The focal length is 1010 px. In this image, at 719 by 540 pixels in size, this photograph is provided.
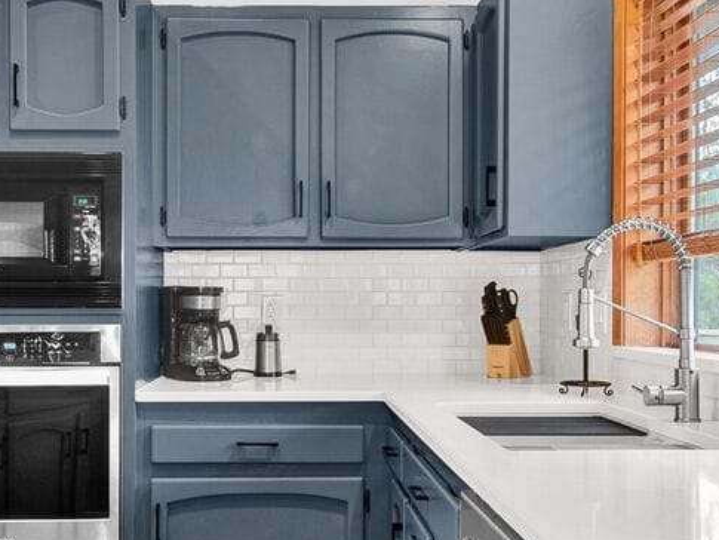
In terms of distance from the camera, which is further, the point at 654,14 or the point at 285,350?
the point at 285,350

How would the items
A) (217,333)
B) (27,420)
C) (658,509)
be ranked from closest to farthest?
1. (658,509)
2. (27,420)
3. (217,333)

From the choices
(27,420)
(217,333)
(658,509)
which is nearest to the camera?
(658,509)

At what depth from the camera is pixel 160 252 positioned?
11.2 ft

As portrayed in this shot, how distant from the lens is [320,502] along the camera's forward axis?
2.90 metres

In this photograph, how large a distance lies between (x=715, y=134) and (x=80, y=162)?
1.67 meters

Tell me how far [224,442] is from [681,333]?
132cm

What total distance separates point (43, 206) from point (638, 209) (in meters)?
1.67

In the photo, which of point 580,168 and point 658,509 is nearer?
point 658,509

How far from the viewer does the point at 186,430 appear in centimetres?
286

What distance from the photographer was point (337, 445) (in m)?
2.90

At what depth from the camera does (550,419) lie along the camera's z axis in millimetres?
2557

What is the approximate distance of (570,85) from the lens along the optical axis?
2.93 m

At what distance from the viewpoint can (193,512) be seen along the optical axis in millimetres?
2876

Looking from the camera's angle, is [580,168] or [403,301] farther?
[403,301]

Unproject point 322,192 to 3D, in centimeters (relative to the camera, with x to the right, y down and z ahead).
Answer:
(-12, -25, 325)

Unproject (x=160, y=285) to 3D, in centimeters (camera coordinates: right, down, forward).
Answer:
(-68, 5, 340)

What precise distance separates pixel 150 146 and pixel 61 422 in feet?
3.02

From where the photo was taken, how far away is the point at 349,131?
3.27 m

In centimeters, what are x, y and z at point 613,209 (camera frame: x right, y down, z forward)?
(71, -17, 292)

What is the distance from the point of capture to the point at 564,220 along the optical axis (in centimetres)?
291

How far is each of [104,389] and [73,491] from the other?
0.99ft

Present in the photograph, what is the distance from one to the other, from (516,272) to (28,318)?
1.73 meters
